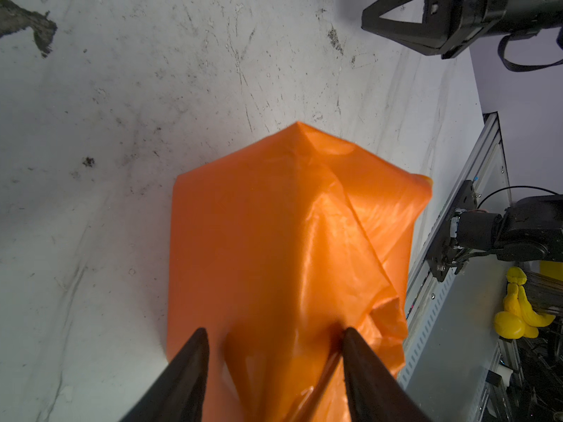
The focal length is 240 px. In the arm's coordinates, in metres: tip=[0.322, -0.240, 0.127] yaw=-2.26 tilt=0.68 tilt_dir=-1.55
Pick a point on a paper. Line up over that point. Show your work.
Paper: pixel (273, 238)
Spot straight below the gripper: (276, 343)
Error right in the picture ≈ -0.007 m
Error up in the picture ≈ 0.041 m
Picture right, in the arm's axes = (cos(yaw), sin(yaw)) = (cos(-2.26), sin(-2.26)) = (-0.636, -0.772)
Picture up, in the arm's axes = (-sin(yaw), cos(yaw)) = (0.772, -0.636)
Move = error right * picture right + error up * picture up = -0.007 * (-0.636, -0.772) + 0.041 * (0.772, -0.636) = (0.036, -0.021) m
New position = tip + move = (0.322, -0.240) + (0.036, -0.021) = (0.358, -0.261) m
Distance to move = sqrt(0.036^2 + (-0.021)^2) = 0.042 m
Lined up already (within 0.02 m)? 0.042 >= 0.02, so no
